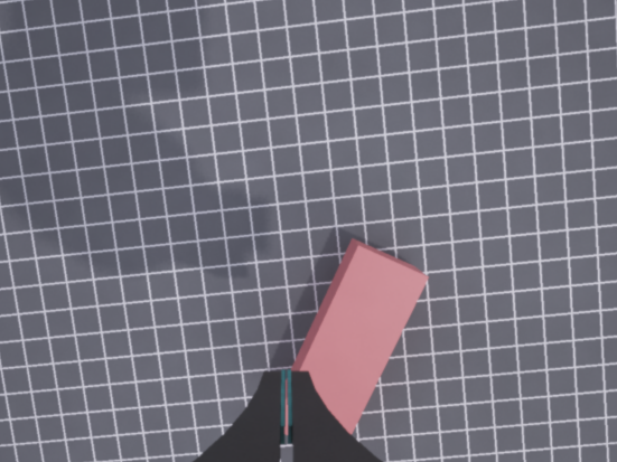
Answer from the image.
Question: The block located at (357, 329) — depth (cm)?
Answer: It's roughly 18.8 cm from the lens.

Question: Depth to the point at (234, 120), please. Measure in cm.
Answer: 20.4 cm, roughly.

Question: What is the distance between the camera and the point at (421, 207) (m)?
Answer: Maybe 0.208 m.

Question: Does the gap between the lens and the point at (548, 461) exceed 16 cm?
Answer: yep

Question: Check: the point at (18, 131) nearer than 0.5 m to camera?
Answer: yep

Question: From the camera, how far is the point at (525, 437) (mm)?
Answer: Roughly 220 mm.

